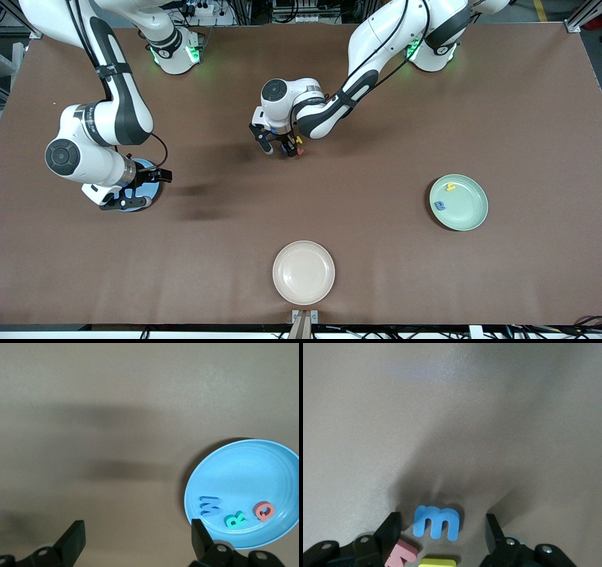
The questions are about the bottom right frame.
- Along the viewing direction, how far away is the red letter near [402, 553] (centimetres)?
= 14.7
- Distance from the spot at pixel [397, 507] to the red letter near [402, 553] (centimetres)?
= 3.8
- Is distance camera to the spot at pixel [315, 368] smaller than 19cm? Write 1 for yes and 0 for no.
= 1
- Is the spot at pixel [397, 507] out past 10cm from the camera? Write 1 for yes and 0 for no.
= 1
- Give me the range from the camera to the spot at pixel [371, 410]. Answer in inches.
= 5.5
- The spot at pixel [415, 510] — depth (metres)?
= 0.149
